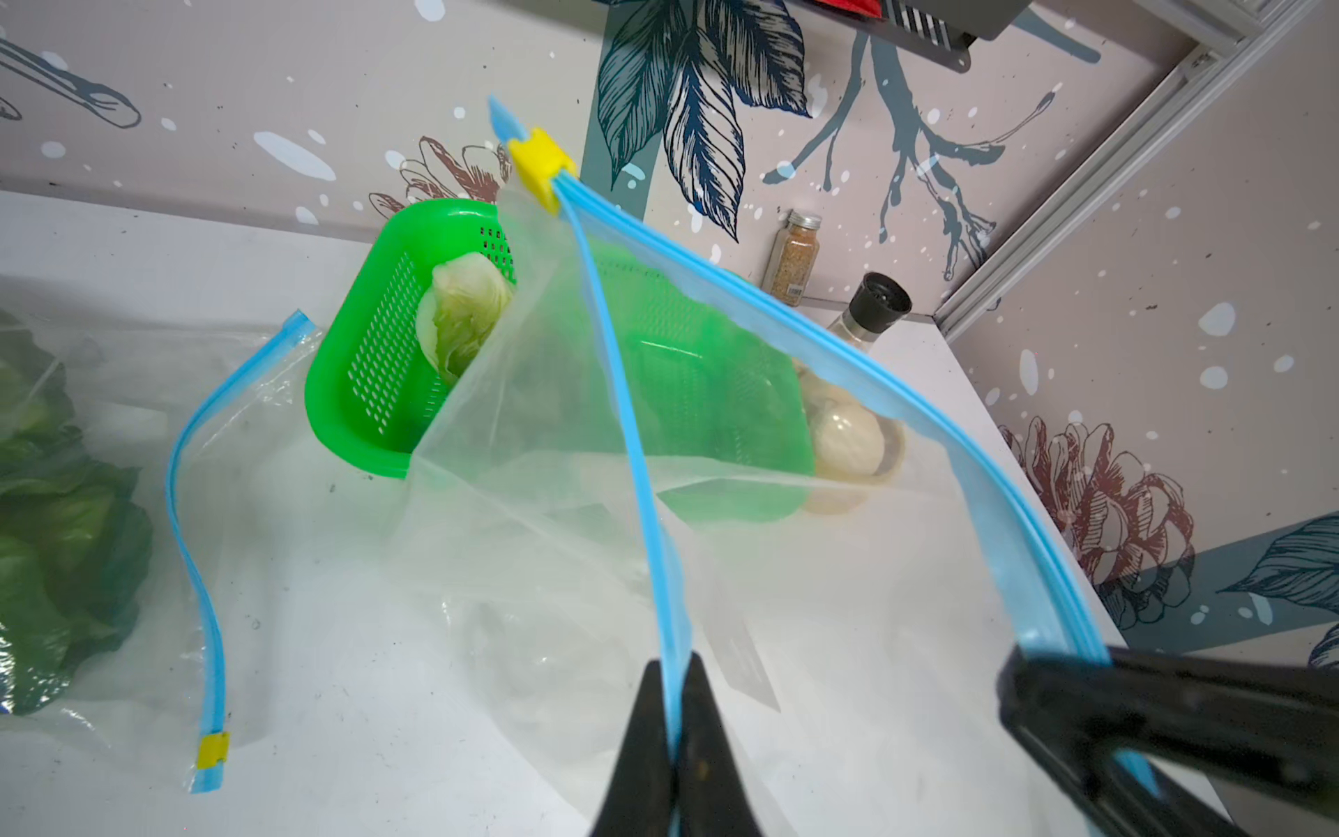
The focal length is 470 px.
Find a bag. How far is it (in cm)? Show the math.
Position in the image: (109, 396)
Edge pixels: (155, 777), (156, 329)
Apparent size = sqrt((156 - 155)^2 + (777 - 329)^2) = 448 px
Actual size ≈ 30.6 cm
Depth = focal length * actual size / apparent size = 470 * 30.6 / 448 = 32.1 cm
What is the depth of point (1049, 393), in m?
0.695
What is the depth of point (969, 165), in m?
0.644
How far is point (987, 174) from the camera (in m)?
0.660
